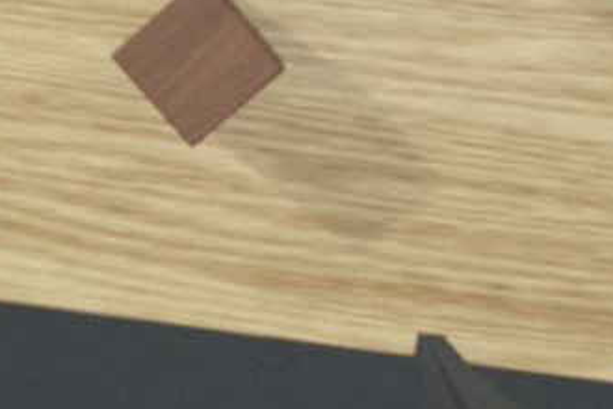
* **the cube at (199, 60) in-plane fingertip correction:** right by 0.7 cm, up by 1.1 cm
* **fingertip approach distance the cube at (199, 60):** 12.3 cm
